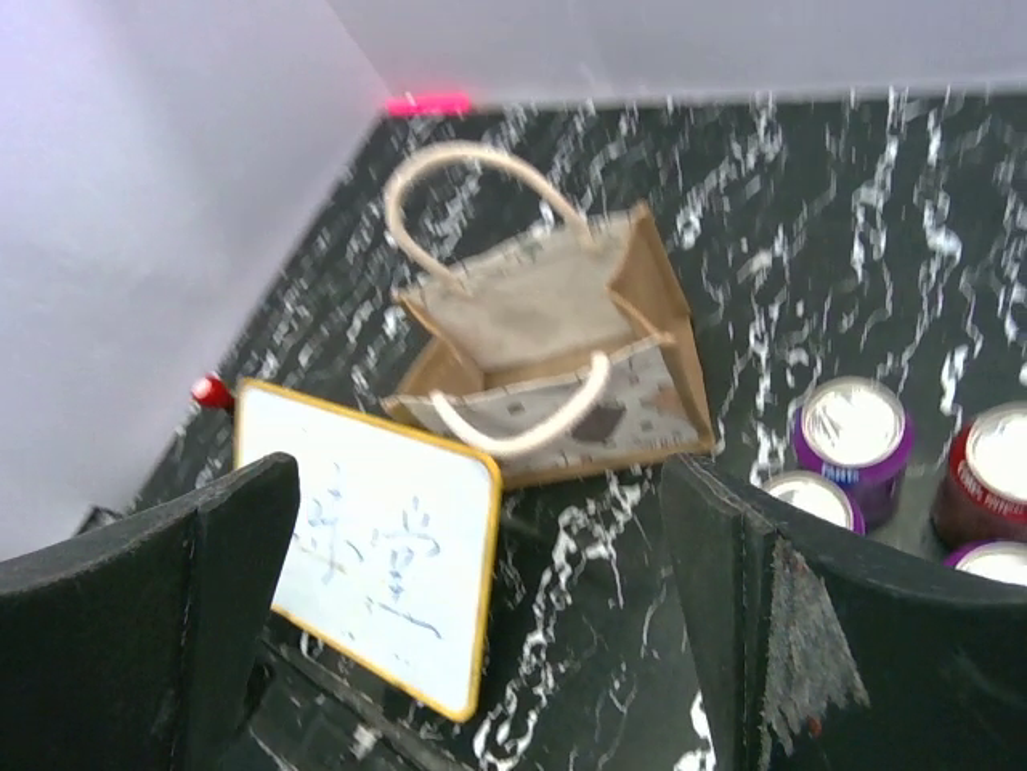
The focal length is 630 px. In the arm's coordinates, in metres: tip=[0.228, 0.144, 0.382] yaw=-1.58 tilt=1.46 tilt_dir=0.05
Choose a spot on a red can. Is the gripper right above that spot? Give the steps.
Red can: pixel (982, 493)
Where the gripper would land: (727, 675)
Gap right in the picture ≈ 0.159 m
Gap up in the picture ≈ 0.061 m
Picture right, in the arm's axes = (cos(yaw), sin(yaw)) = (cos(-1.58), sin(-1.58)) = (-0.009, -1.000)
Picture up, in the arm's axes = (-sin(yaw), cos(yaw)) = (1.000, -0.009)
Move = gap right · picture right + gap up · picture up = 0.159 · (-0.009, -1.000) + 0.061 · (1.000, -0.009) = (0.060, -0.160) m
New position = tip + move = (0.228, 0.144) + (0.060, -0.160) = (0.288, -0.016) m
Length of the move = √(0.060² + (-0.160)²) = 0.171 m
Lined up (within 0.02 m)? 0.171 ≥ 0.02, so no
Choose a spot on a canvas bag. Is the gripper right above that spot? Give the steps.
Canvas bag: pixel (604, 362)
Where the gripper would land: (727, 675)
Gap right in the picture ≈ -0.012 m
Gap up in the picture ≈ 0.141 m
Picture right, in the arm's axes = (cos(yaw), sin(yaw)) = (cos(-1.58), sin(-1.58)) = (-0.009, -1.000)
Picture up, in the arm's axes = (-sin(yaw), cos(yaw)) = (1.000, -0.009)
Move = gap right · picture right + gap up · picture up = -0.012 · (-0.009, -1.000) + 0.141 · (1.000, -0.009) = (0.141, 0.011) m
New position = tip + move = (0.228, 0.144) + (0.141, 0.011) = (0.369, 0.155) m
Length of the move = √(0.141² + 0.011²) = 0.141 m
Lined up (within 0.02 m)? 0.141 ≥ 0.02, so no
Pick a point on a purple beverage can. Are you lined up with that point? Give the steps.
Purple beverage can: pixel (1000, 561)
Where the gripper would land: (727, 675)
Gap right in the picture ≈ 0.154 m
Gap up in the picture ≈ 0.025 m
Picture right, in the arm's axes = (cos(yaw), sin(yaw)) = (cos(-1.58), sin(-1.58)) = (-0.009, -1.000)
Picture up, in the arm's axes = (-sin(yaw), cos(yaw)) = (1.000, -0.009)
Move = gap right · picture right + gap up · picture up = 0.154 · (-0.009, -1.000) + 0.025 · (1.000, -0.009) = (0.024, -0.154) m
New position = tip + move = (0.228, 0.144) + (0.024, -0.154) = (0.252, -0.010) m
Length of the move = √(0.024² + (-0.154)²) = 0.156 m
Lined up (within 0.02 m)? 0.156 ≥ 0.02, so no
